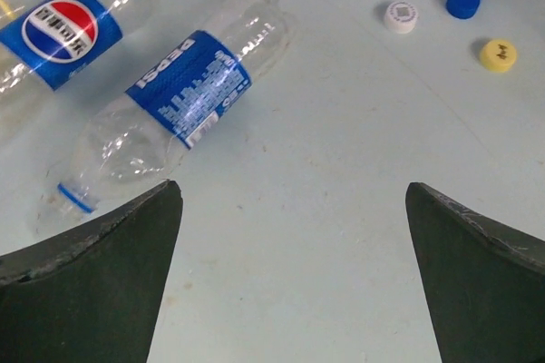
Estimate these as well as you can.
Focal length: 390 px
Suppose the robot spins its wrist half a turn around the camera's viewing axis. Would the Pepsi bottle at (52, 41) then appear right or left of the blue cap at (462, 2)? Right.
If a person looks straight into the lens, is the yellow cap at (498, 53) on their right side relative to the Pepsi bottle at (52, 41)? No.
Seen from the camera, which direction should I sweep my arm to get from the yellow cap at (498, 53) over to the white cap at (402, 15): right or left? Left.
